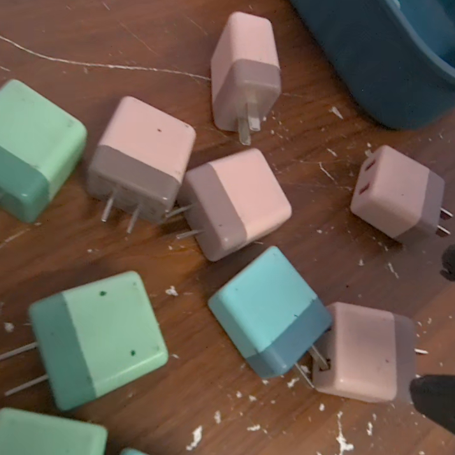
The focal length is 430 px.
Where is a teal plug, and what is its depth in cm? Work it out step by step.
Location: (275, 319)
Edge pixels: (237, 274), (303, 354)
Span in the image = √((303 - 237)² + (354 - 274)²) = 104 px
Actual span ≈ 4.5 cm
Depth = focal length × actual span / span in the image = 430 × 4.5 / 104 = 18.6 cm
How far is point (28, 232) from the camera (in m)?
0.198
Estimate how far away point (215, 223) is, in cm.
20.3
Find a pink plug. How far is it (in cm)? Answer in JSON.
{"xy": [245, 69], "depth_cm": 22.1}
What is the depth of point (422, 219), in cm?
24.9
